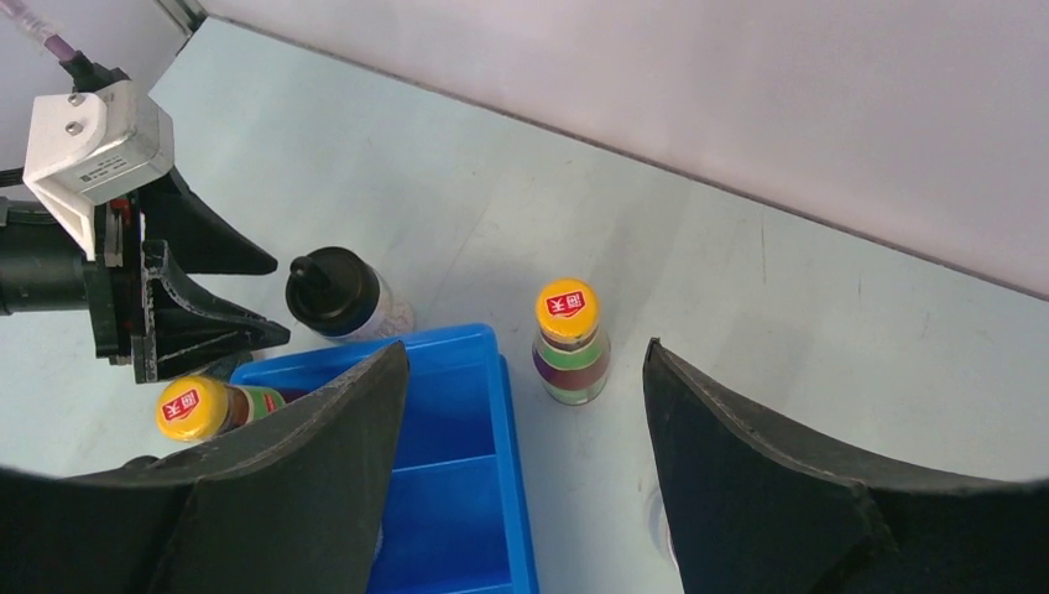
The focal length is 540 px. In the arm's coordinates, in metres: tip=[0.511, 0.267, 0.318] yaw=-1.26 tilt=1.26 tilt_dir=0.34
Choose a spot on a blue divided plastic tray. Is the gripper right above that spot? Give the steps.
Blue divided plastic tray: at (457, 537)
Going straight down, the gripper lands at: (567, 451)
Gap right in the image ≈ -0.087 m
Gap up in the image ≈ -0.064 m
Image right, in the arm's axes = (cos(yaw), sin(yaw)) = (cos(-1.26), sin(-1.26)) = (0.306, -0.952)
Image up, in the arm's axes = (-sin(yaw), cos(yaw)) = (0.952, 0.306)
Move = gap right * image right + gap up * image up = -0.087 * (0.306, -0.952) + (-0.064) * (0.952, 0.306) = (-0.088, 0.063) m
Target = tip + move = (0.511, 0.267) + (-0.088, 0.063) = (0.423, 0.330) m
Length of the move = sqrt((-0.088)^2 + 0.063^2) = 0.108 m
Lined up (within 0.02 m)? 0.108 >= 0.02, so no
